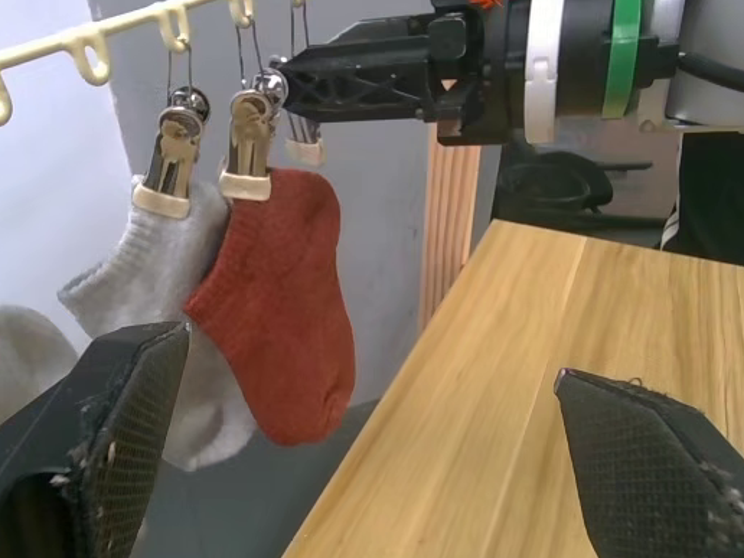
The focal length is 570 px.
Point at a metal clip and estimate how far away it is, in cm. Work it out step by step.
Position in the image: (254, 108)
Edges: (231, 130), (272, 137)
Span in the image = √((272 - 231)² + (137 - 130)²) = 42 px
Physical span ≈ 1.5 cm
Distance from the camera = focal length · physical span / span in the image = 570 · 1.5 / 42 = 20.4 cm
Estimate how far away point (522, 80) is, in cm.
19.1
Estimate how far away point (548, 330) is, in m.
0.46
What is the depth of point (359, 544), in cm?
33.7
